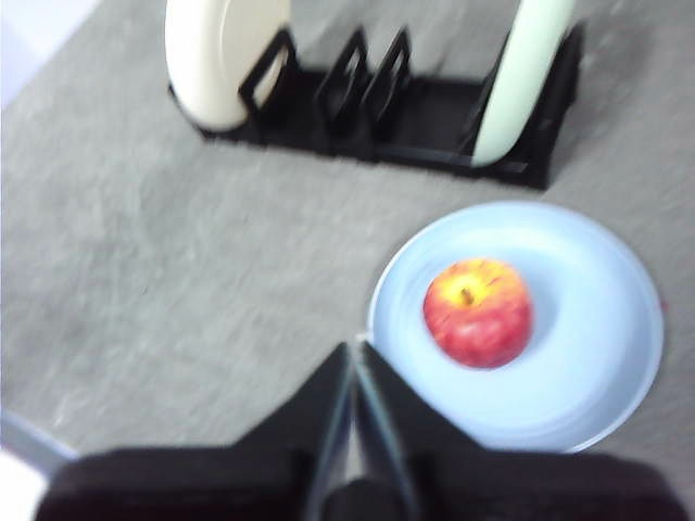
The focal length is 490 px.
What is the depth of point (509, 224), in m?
0.399
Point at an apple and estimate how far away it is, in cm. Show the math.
Position in the image: (478, 310)
Edges: (477, 258), (477, 367)
Size in pixels = 367 - 258 = 109 px
True size ≈ 7.3 cm
Depth = focal length · true size / size in pixels = 490 · 7.3 / 109 = 32.8 cm
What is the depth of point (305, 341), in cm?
41.4
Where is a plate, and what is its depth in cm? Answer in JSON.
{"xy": [597, 359], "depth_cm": 34.2}
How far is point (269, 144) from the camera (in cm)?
54.8
